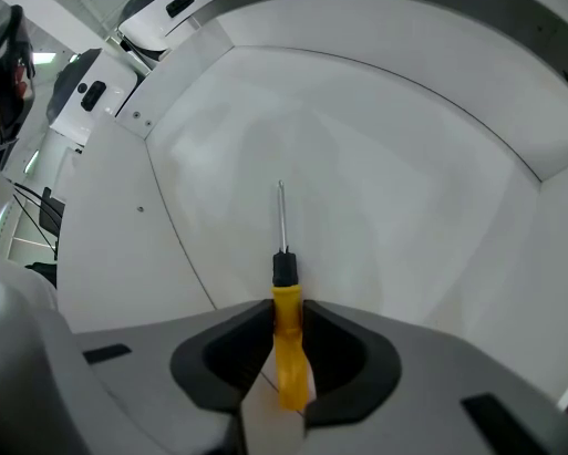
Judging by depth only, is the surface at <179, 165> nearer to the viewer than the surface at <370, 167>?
nope
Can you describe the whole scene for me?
A gripper with black fingers holds a screwdriver with a yellow and black handle, its metal shaft pointing away from the camera. Behind it is a plain white surface with panel seams. At the upper left, white and dark equipment, some cables and bright ceiling lights are visible.
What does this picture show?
It shows a gripper's black fingers holding a yellow and black screwdriver over a white surface.
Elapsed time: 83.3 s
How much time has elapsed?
83.3 s
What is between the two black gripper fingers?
A screwdriver's yellow handle
